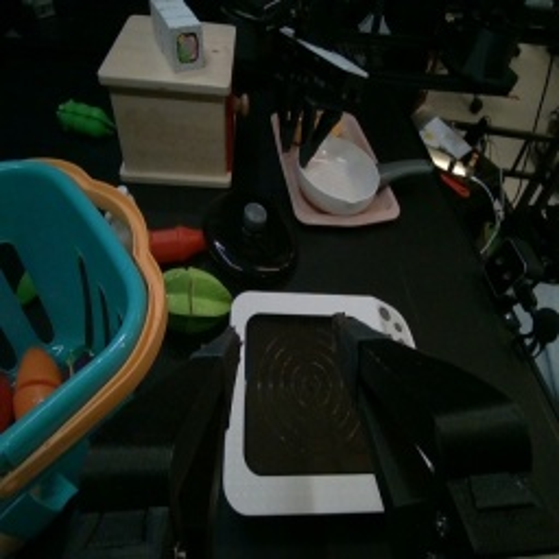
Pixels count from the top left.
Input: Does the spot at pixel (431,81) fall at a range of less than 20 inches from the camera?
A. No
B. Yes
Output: A. No
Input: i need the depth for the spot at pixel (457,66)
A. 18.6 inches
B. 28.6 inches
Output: B. 28.6 inches
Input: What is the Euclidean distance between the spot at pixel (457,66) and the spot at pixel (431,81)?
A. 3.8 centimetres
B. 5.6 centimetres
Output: B. 5.6 centimetres
